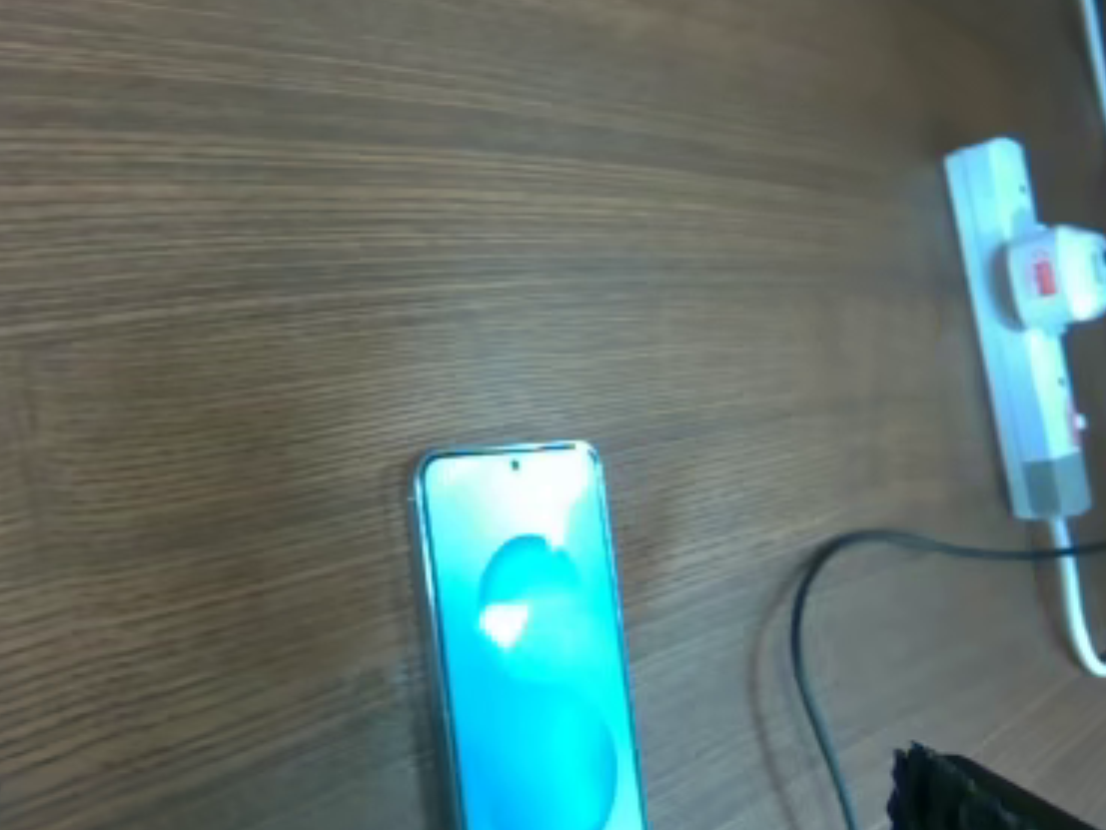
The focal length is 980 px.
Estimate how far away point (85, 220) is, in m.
0.222
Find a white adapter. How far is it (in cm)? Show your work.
Position in the image: (1044, 283)
Edges: (1015, 141), (1087, 506)
Apparent size = √((1087 - 1015)² + (506 - 141)²) = 372 px
Actual size ≈ 19.8 cm
Depth = focal length · actual size / apparent size = 980 · 19.8 / 372 = 52.2 cm
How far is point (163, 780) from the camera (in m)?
0.214
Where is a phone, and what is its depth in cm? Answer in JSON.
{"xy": [511, 504], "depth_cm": 27.9}
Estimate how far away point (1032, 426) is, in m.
0.503
